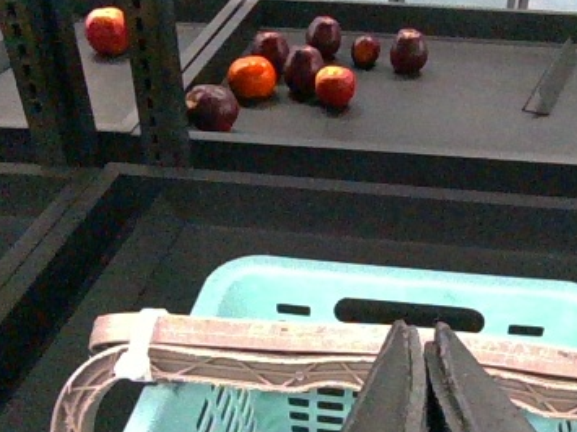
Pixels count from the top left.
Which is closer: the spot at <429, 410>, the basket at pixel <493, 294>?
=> Out of the spot at <429, 410> and the basket at pixel <493, 294>, closest to the camera is the spot at <429, 410>.
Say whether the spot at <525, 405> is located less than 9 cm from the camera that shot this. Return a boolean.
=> False
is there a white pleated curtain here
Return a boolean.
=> False
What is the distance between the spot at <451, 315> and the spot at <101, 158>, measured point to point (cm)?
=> The straight-line distance between the spot at <451, 315> and the spot at <101, 158> is 62.5 cm.
